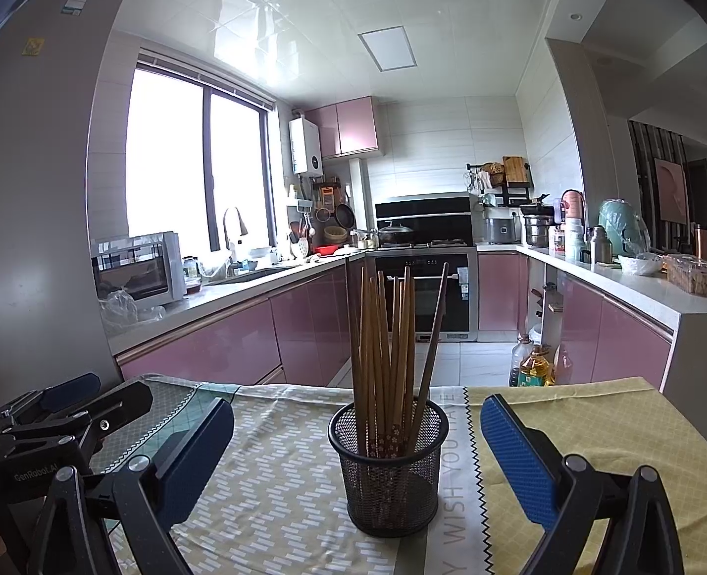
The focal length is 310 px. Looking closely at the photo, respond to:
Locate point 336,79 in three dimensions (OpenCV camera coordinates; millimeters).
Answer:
(-138, -1756, 2115)

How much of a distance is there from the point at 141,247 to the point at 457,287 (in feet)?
7.092

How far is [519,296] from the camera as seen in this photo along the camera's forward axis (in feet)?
7.125

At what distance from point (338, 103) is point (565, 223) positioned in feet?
7.486

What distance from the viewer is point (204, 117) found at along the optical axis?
5.465 feet

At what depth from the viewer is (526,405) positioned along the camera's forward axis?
33.2 cm

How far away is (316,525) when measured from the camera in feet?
0.673

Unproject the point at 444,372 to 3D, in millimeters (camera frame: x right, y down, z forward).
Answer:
(628, 570, 1960)

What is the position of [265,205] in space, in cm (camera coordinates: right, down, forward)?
(-74.4, -70.8, 245.8)

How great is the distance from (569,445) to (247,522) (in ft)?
1.131

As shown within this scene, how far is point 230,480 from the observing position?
262 mm

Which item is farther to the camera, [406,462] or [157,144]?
[157,144]

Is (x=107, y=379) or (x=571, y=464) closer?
(x=571, y=464)

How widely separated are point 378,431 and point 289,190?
2.500m

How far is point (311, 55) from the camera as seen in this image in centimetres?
170.7

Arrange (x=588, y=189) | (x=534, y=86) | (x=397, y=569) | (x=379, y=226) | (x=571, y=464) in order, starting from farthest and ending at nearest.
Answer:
(x=379, y=226) → (x=534, y=86) → (x=588, y=189) → (x=397, y=569) → (x=571, y=464)

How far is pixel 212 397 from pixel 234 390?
44 mm

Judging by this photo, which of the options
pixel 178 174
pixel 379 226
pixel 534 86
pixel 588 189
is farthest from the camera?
pixel 379 226

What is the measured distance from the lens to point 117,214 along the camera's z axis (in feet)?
3.429

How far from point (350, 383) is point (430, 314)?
0.927 meters

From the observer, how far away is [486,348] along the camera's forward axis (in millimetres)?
2239

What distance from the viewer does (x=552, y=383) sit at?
1307 mm

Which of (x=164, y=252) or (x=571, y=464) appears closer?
(x=571, y=464)
